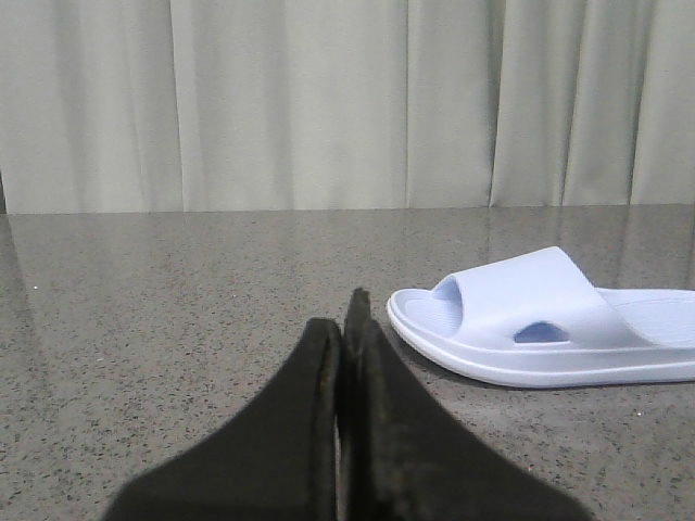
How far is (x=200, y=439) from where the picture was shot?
0.275 meters

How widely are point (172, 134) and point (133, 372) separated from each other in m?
0.469

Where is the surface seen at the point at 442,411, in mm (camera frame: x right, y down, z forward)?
(14, 27, 82)

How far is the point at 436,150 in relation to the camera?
2.420ft

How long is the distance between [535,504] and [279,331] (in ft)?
1.124

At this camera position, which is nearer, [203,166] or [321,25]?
[321,25]

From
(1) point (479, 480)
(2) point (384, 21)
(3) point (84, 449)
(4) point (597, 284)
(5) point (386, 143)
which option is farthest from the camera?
(5) point (386, 143)

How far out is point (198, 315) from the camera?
422 mm

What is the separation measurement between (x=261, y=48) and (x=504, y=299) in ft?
1.678

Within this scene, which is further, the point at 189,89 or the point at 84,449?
the point at 189,89

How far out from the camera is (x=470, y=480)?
0.206ft

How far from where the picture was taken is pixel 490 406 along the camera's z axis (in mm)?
298

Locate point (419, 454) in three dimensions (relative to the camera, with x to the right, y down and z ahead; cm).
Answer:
(0.9, 2.8, 6.9)

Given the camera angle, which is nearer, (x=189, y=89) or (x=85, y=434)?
(x=85, y=434)

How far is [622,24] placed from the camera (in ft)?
2.262

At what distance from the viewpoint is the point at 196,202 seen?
2.524ft

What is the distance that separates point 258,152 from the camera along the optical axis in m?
0.744

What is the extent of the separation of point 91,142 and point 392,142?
1.363ft

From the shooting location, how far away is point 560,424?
0.921 feet

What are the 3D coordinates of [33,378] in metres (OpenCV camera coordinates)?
(-0.198, 0.089, 0.337)

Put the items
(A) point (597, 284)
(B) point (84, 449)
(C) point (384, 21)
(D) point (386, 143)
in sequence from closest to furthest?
(B) point (84, 449) < (A) point (597, 284) < (C) point (384, 21) < (D) point (386, 143)

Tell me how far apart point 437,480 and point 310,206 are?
0.714 metres

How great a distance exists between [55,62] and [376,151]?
43.8 cm
